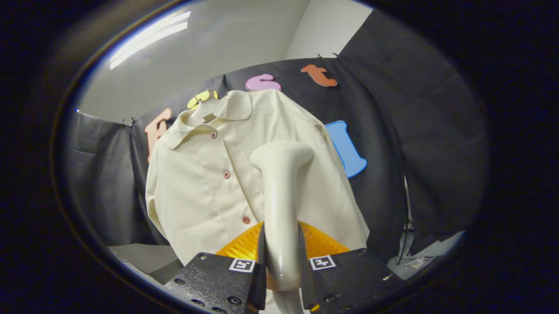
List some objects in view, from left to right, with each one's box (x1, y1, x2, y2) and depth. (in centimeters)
1. cream button-up shirt: [145, 90, 369, 265], 24.1 cm
2. orange letter cutout: [301, 64, 337, 87], 77.9 cm
3. blue letter cutout: [325, 120, 367, 178], 63.3 cm

